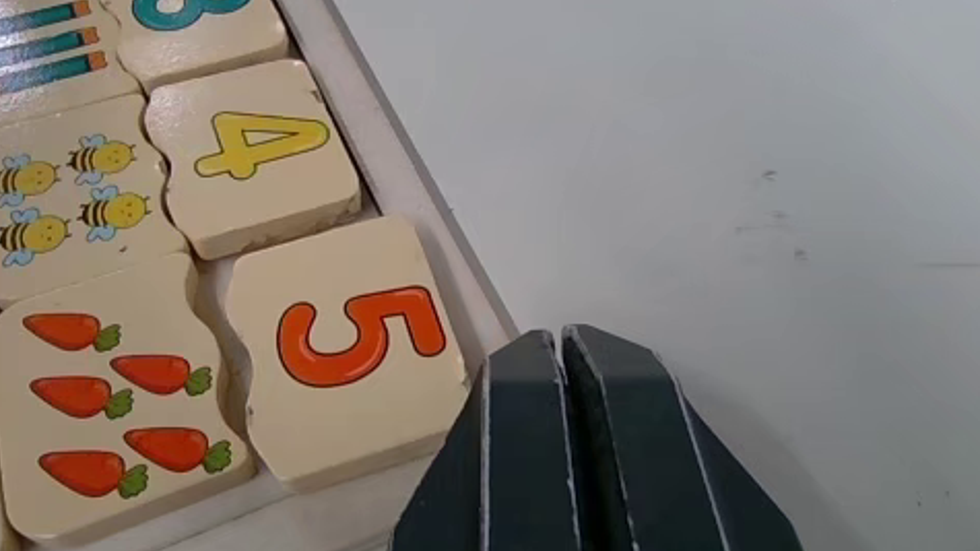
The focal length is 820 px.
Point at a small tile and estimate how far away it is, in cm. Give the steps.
Position in the image: (341, 320)
Endpoints: (252, 380), (448, 324)
Apparent size = √((448 − 252)² + (380 − 324)²) = 204 px
Real size ≈ 2.7 cm
Depth = focal length × real size / apparent size = 820 × 2.7 / 204 = 10.9 cm
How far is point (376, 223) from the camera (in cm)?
12.0
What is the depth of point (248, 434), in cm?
10.3
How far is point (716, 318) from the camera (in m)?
0.12
